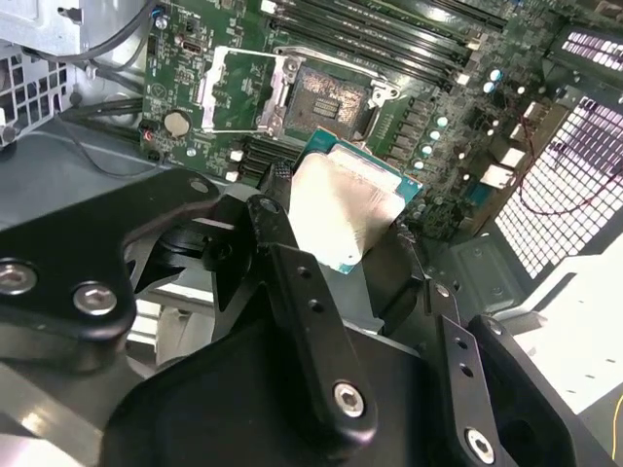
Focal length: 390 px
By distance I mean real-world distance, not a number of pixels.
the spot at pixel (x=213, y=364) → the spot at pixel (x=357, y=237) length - 10 centimeters
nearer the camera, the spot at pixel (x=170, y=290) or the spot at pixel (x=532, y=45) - the spot at pixel (x=170, y=290)
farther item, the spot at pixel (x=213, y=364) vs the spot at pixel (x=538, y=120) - the spot at pixel (x=538, y=120)
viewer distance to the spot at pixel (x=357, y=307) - 28 centimeters
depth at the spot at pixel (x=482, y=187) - 34 centimeters
